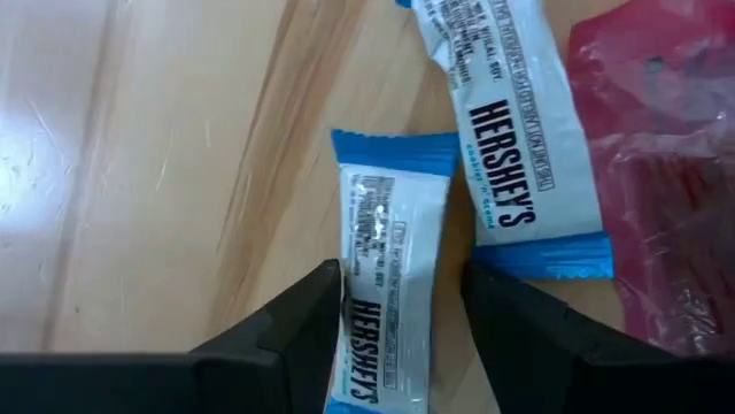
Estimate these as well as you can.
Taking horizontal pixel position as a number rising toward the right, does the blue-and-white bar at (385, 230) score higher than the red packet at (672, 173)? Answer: No
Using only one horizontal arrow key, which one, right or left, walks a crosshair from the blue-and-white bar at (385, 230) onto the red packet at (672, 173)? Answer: Right
